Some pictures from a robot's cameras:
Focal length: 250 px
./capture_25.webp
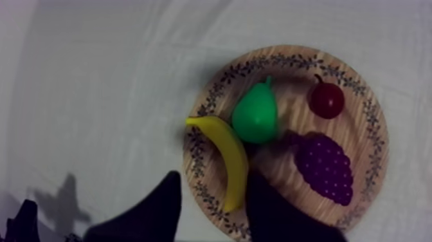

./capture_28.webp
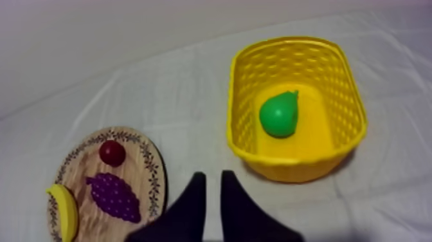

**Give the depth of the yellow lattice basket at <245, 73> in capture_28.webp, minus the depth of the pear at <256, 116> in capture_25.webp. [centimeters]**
9.9

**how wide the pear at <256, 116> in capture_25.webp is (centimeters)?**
5.8

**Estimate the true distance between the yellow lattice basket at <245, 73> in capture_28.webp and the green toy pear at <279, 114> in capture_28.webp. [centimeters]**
9.4

